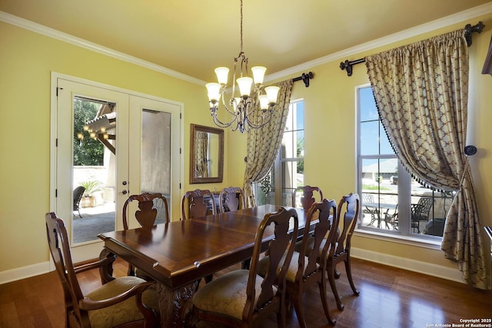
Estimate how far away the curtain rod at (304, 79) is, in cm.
384.0
